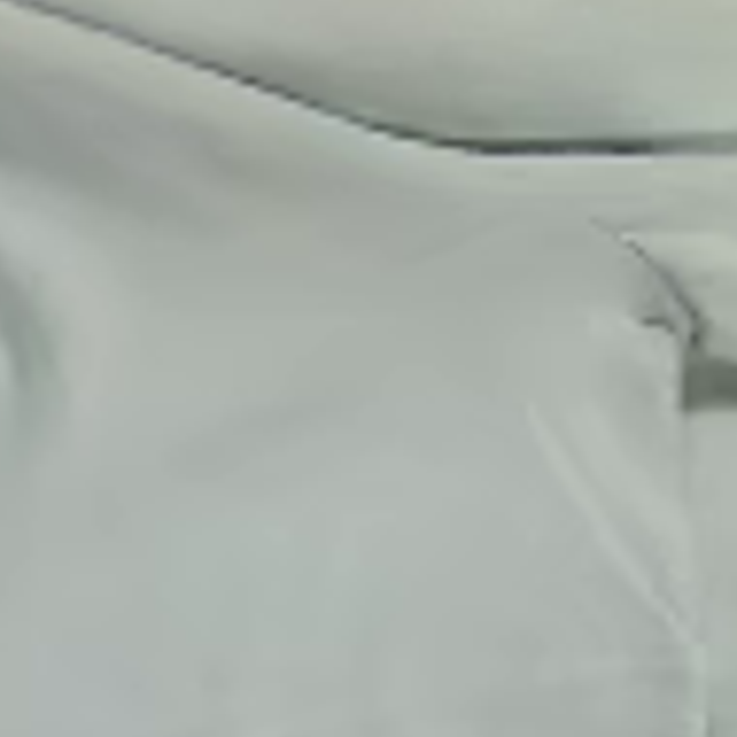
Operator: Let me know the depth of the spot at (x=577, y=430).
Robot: 13.3in
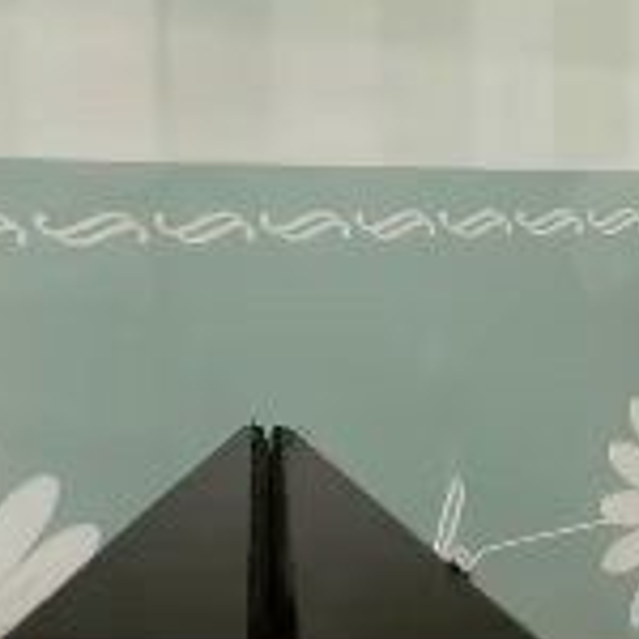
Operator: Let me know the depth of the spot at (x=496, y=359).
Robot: 14.5in
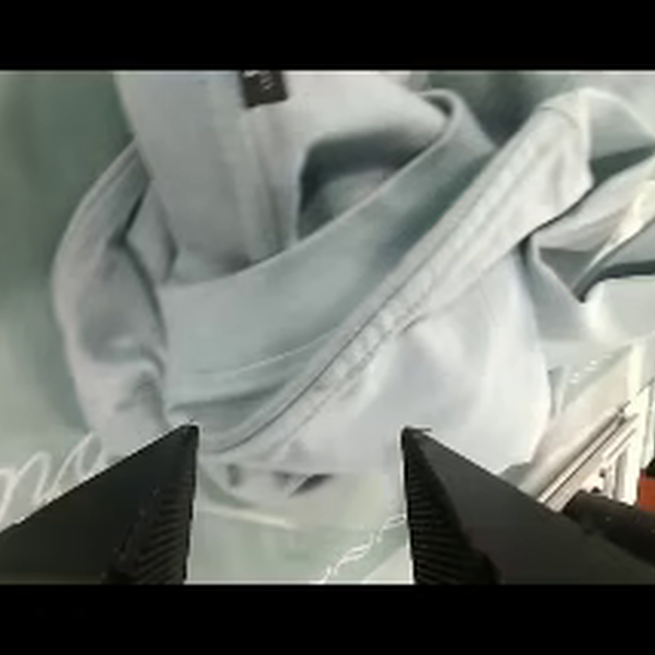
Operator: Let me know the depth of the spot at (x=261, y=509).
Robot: 11.5in
